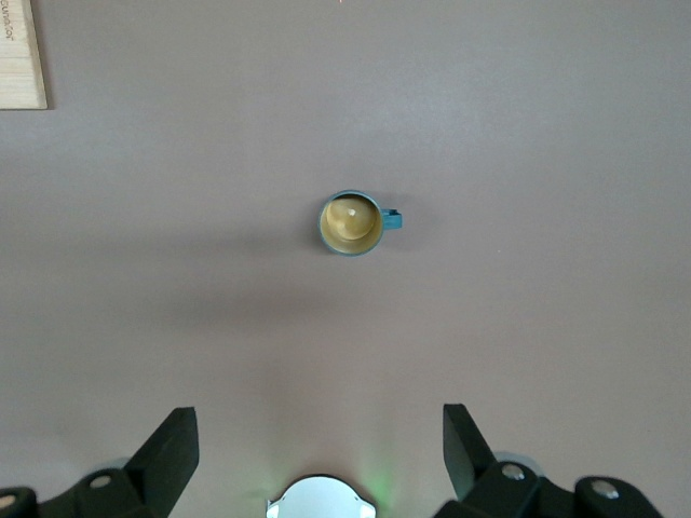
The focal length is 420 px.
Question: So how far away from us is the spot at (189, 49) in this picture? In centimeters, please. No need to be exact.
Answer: I'd say 56 centimeters.

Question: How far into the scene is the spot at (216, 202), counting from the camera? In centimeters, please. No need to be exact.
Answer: About 61 centimeters from the camera.

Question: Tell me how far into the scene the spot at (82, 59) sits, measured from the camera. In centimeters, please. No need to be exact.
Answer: 57 centimeters or so.

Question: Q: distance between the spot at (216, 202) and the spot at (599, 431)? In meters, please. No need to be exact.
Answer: Somewhere around 0.72 meters.

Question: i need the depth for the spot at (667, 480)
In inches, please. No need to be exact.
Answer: 28 inches or so.

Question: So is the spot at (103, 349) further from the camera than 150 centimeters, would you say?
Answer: nope

